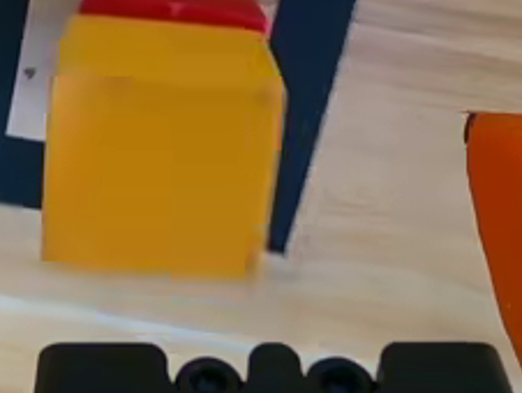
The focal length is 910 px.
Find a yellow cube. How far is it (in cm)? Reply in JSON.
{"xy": [167, 109], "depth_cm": 15.5}
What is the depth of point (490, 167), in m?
0.135
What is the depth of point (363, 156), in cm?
24.4
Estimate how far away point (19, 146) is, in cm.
24.1
